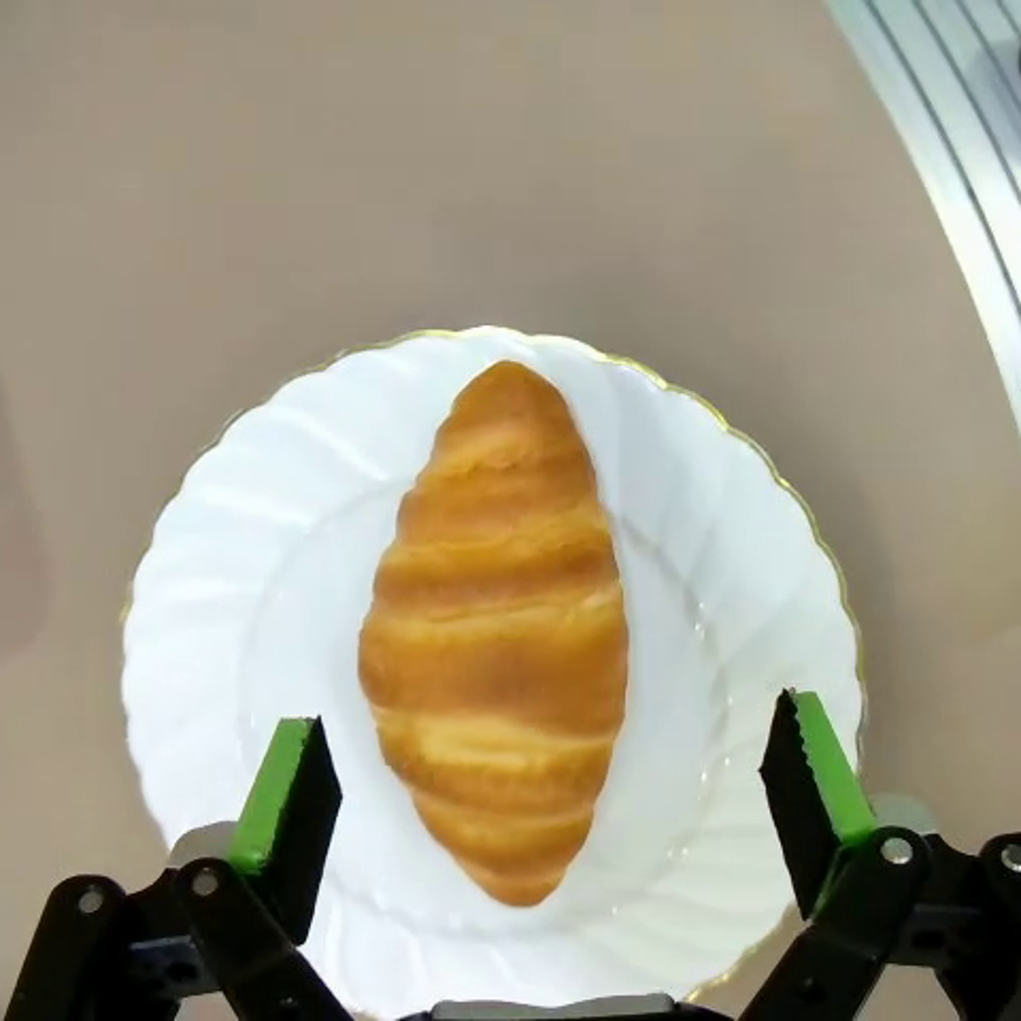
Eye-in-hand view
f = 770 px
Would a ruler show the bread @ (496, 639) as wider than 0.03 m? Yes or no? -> yes
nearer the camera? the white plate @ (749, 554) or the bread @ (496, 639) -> the bread
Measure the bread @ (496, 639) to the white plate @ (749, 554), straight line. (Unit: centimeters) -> 7.5 cm
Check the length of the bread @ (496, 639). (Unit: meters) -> 0.121 m
